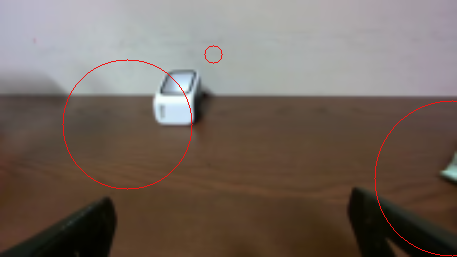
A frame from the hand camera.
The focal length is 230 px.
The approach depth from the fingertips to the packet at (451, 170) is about 19.2 centimetres.
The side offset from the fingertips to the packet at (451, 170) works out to 30.7 centimetres right.
